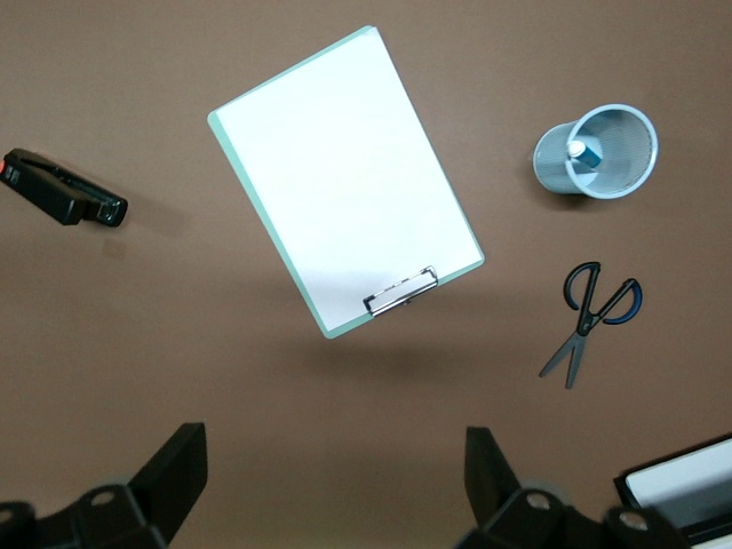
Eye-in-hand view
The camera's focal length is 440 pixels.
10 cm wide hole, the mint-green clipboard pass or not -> No
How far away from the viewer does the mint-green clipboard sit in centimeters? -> 52.3
